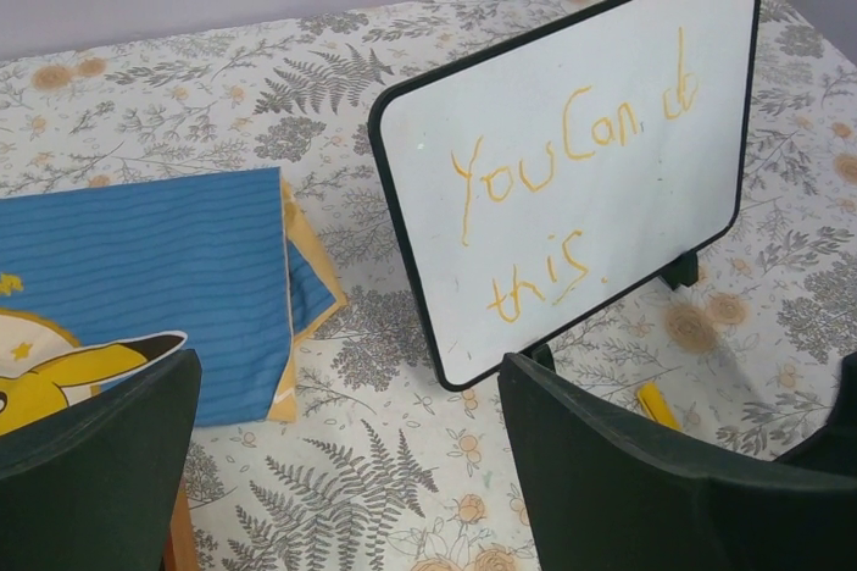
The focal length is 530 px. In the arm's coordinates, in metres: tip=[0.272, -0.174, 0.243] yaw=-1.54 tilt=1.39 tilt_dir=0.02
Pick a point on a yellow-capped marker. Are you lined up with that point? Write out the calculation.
Yellow-capped marker: at (649, 397)
Going straight down, the gripper lands at: (347, 498)
Error right in the picture ≈ 0.223 m
Error up in the picture ≈ 0.070 m
Picture right, in the arm's axes = (cos(yaw), sin(yaw)) = (cos(-1.54), sin(-1.54)) = (0.031, -1.000)
Picture up, in the arm's axes = (-sin(yaw), cos(yaw)) = (1.000, 0.031)
Move = error right · picture right + error up · picture up = 0.223 · (0.031, -1.000) + 0.070 · (1.000, 0.031) = (0.077, -0.221) m
New position = tip + move = (0.272, -0.174) + (0.077, -0.221) = (0.349, -0.395) m
Distance to move = √(0.077² + (-0.221)²) = 0.234 m
Lined up (within 0.02 m)? 0.234 ≥ 0.02, so no
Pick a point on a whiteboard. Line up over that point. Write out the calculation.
Whiteboard: at (560, 145)
Going straight down, the gripper lands at: (347, 498)
Error right in the picture ≈ 0.129 m
Error up in the picture ≈ 0.185 m
Picture right, in the arm's axes = (cos(yaw), sin(yaw)) = (cos(-1.54), sin(-1.54)) = (0.031, -1.000)
Picture up, in the arm's axes = (-sin(yaw), cos(yaw)) = (1.000, 0.031)
Move = error right · picture right + error up · picture up = 0.129 · (0.031, -1.000) + 0.185 · (1.000, 0.031) = (0.189, -0.123) m
New position = tip + move = (0.272, -0.174) + (0.189, -0.123) = (0.461, -0.297) m
Distance to move = √(0.189² + (-0.123)²) = 0.225 m
Lined up to begin with (within 0.02 m)? 0.225 ≥ 0.02, so no
